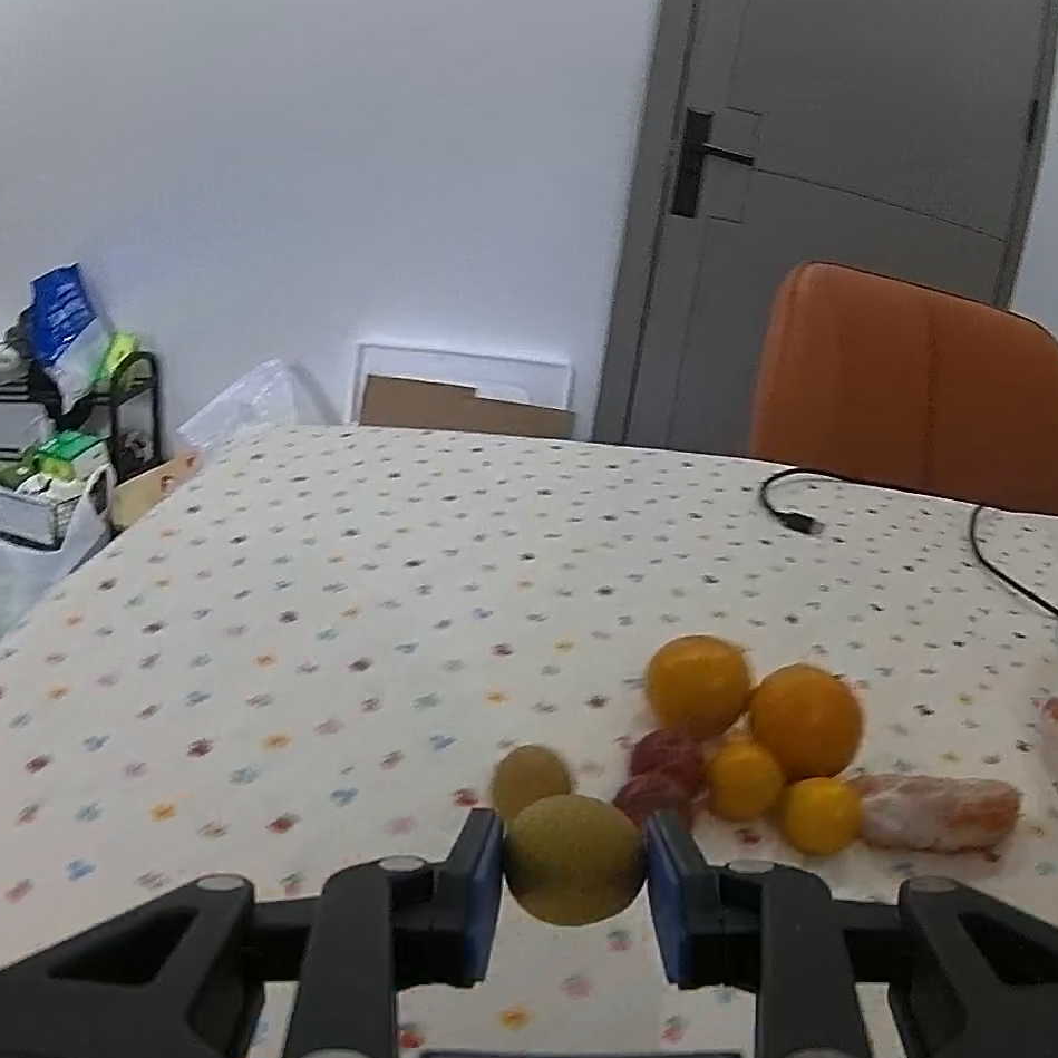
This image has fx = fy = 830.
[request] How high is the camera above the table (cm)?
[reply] The camera is at 17.3 cm.
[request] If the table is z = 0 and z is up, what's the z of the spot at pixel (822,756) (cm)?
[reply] Its height is 1.8 cm.
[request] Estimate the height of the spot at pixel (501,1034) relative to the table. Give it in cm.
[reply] Its height is 0.0 cm.
